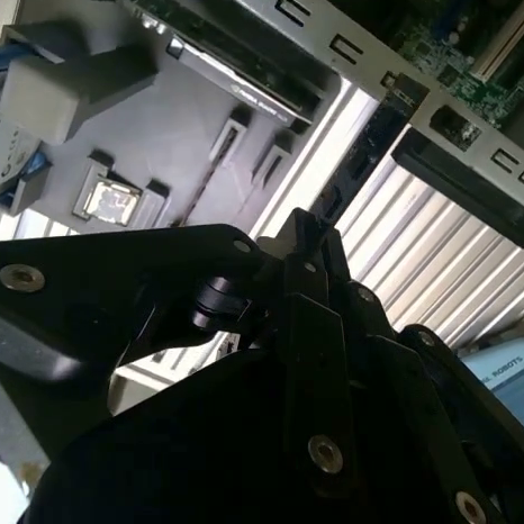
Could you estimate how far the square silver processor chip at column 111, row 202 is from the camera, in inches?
13.6 inches
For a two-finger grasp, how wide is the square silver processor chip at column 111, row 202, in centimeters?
3.4 centimeters
